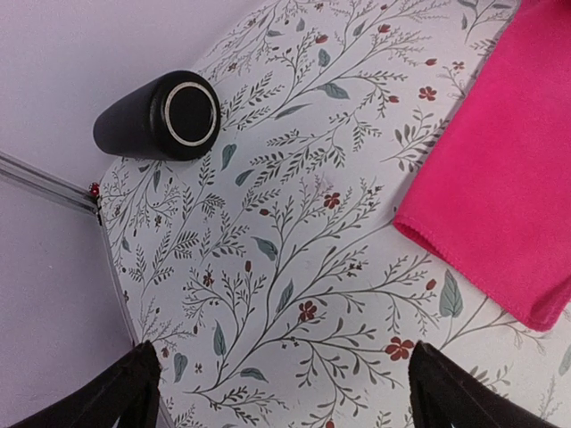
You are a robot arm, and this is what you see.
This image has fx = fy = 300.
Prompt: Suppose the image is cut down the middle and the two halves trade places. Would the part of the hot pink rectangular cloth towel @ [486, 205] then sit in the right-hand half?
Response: No.

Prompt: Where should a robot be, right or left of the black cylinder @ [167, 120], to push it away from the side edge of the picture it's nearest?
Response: Left.

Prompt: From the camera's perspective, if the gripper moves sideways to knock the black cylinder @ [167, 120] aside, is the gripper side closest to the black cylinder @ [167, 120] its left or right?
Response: Left.

